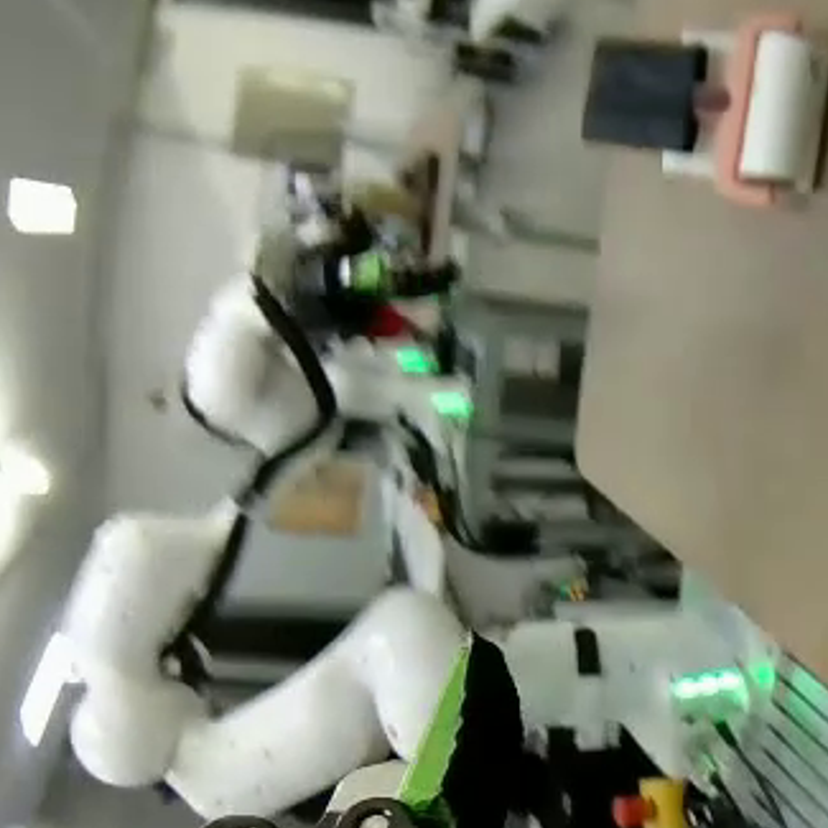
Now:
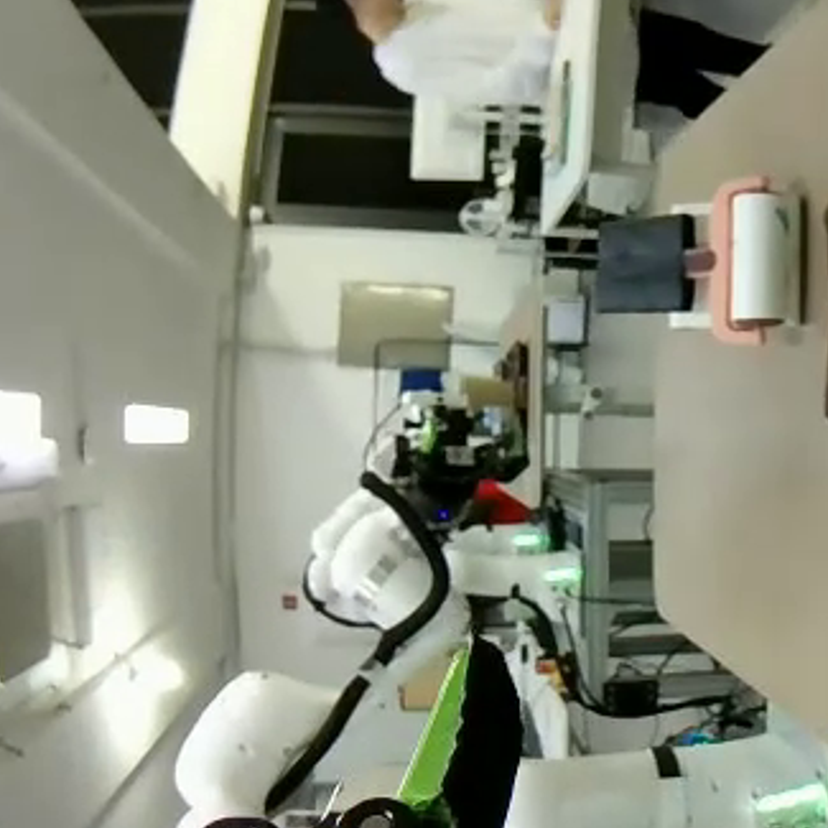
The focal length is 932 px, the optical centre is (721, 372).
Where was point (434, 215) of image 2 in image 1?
[345, 7]
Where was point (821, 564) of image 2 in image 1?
[806, 454]
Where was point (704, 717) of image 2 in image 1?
[578, 564]
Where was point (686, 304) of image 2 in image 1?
[687, 145]
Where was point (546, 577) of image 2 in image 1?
[434, 405]
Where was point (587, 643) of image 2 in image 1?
[470, 479]
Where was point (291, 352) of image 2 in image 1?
[185, 139]
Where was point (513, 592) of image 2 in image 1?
[398, 418]
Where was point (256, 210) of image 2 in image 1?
out of view
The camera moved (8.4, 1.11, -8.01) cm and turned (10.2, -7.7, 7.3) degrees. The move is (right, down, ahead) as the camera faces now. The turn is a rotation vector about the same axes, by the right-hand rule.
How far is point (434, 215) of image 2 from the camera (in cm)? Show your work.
Match in image 1: (345, 7)
Lens distortion: too large to triangulate
Estimated depth: about 614.4 cm
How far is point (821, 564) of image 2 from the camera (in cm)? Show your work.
Match in image 1: (806, 454)
Lens distortion: small
Corrected for the turn = (806, 454) rotated by (-10.2, 7.7, -7.3) degrees = (961, 609)
Parallax in x = 961 - 821 = 140 px
Pixels from centre = 961 - 721 = 240 px
Depth = (focal length * move right - pixels from centre * move ahead) / parallax = (932 * 8.4 - 240 * (-8.01)) / 140 = (7828.8 - (-1922.4)) / 140 = 9751.2 / 140 = 69.7 cm
